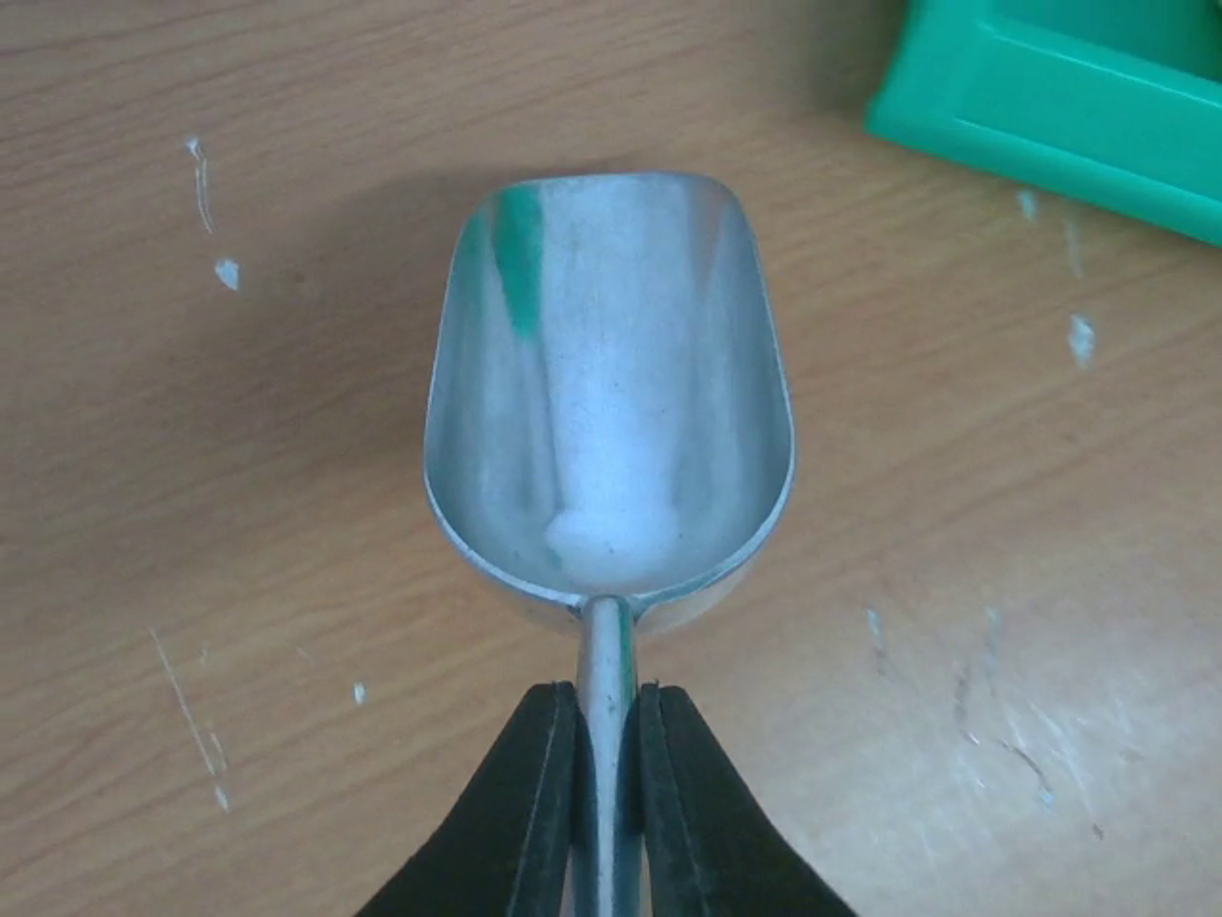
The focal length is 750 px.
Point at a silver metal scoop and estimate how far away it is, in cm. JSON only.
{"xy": [608, 428], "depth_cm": 11.4}
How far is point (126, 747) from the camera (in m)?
0.175
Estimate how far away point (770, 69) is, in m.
0.193
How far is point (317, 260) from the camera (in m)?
0.184
